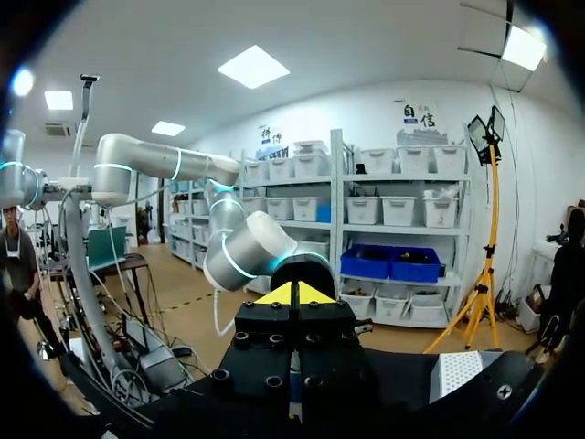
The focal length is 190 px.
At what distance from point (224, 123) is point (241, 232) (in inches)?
140.43

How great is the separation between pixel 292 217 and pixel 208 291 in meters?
1.493

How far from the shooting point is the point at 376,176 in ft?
4.688

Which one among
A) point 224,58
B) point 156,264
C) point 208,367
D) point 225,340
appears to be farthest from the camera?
point 156,264

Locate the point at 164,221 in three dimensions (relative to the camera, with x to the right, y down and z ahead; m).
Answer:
(-3.859, 0.234, 4.677)

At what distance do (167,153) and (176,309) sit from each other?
1.955 m

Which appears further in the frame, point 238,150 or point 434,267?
point 238,150

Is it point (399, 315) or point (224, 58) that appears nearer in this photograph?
point (399, 315)

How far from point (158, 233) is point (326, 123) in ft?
17.664

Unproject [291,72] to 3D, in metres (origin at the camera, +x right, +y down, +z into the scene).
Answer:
(-0.062, -1.655, 1.828)

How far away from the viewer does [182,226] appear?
3.249 m

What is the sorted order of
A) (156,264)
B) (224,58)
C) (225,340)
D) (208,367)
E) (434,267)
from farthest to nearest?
(156,264) > (224,58) > (225,340) > (434,267) > (208,367)

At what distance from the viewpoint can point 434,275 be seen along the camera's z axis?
1138 millimetres

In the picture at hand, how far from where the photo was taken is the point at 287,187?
7.963ft

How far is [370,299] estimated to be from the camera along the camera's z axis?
4.779 feet

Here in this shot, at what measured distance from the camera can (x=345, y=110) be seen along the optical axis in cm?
205.2

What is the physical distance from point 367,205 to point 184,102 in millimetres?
2961

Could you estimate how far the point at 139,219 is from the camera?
429.6 cm

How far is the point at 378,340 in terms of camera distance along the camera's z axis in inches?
50.01

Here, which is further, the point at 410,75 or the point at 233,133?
the point at 233,133

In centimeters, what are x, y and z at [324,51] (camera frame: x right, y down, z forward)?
(28.8, -163.2, 141.9)

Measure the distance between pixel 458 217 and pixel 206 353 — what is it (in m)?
2.481

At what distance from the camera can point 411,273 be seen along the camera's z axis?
1225 mm
